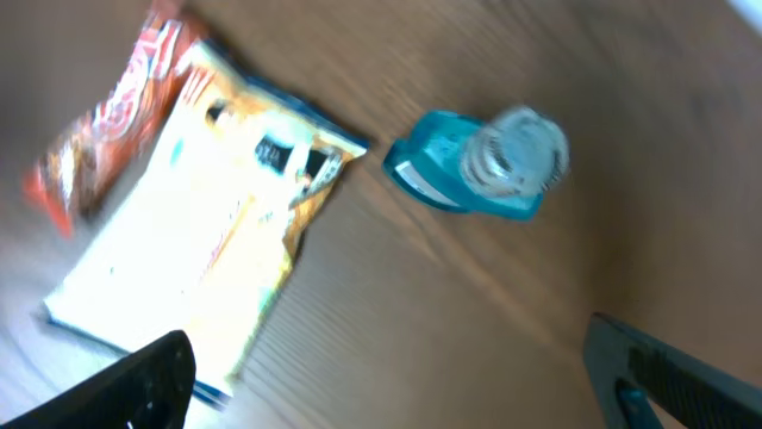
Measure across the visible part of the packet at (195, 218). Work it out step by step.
Physical size ≈ 12.4 cm
Edge pixels: (136, 185), (289, 272)
Apparent size = √((289 − 136)² + (272 − 185)²) = 176 px
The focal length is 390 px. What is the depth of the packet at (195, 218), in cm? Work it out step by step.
Depth = focal length × physical size ÷ apparent size = 390 × 12.4 ÷ 176 = 27.5 cm
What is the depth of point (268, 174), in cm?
25.7
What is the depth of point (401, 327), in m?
0.316
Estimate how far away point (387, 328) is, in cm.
31.5
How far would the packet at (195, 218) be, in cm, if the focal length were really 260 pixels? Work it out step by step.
Depth = focal length × physical size ÷ apparent size = 260 × 12.4 ÷ 176 = 18.3 cm
